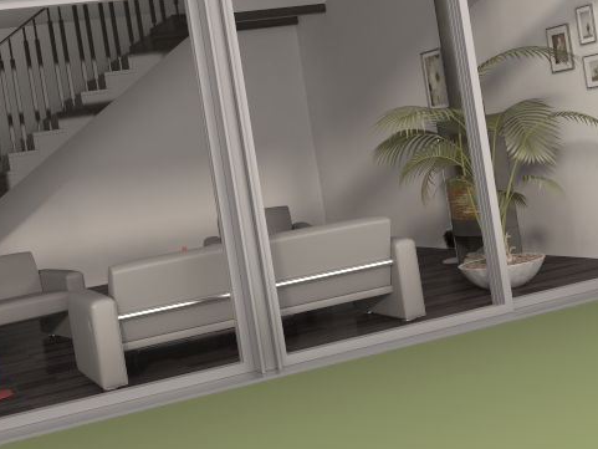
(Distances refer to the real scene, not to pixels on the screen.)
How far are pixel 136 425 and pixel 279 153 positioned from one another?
8.13 metres

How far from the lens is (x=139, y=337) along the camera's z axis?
258 inches

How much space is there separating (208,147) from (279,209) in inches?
145

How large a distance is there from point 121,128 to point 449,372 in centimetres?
789

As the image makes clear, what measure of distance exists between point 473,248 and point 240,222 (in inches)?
151

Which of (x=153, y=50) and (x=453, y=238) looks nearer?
(x=453, y=238)

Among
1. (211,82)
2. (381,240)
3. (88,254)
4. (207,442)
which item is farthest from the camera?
(88,254)

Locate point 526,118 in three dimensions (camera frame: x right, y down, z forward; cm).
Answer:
(177, -82, 848)

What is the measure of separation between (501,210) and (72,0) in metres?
3.47

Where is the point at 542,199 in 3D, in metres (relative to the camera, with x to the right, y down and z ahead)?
(2.03, -0.21, 9.12)

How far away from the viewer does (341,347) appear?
635 cm

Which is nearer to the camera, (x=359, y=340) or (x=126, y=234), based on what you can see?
(x=359, y=340)

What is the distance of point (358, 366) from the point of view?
6.01 metres

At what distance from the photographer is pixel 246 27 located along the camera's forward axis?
13088mm

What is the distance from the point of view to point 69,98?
12168mm

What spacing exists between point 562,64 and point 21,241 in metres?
6.53

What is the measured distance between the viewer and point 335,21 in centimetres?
1232

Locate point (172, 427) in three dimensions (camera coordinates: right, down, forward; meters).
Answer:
(-0.60, 0.96, 5.33)

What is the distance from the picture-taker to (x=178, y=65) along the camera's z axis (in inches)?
508

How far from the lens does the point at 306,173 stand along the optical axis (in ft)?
44.3

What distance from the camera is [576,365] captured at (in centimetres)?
525

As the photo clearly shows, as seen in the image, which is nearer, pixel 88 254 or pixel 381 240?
pixel 381 240

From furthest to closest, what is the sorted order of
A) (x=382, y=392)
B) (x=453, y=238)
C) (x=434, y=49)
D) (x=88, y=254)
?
(x=88, y=254)
(x=434, y=49)
(x=453, y=238)
(x=382, y=392)
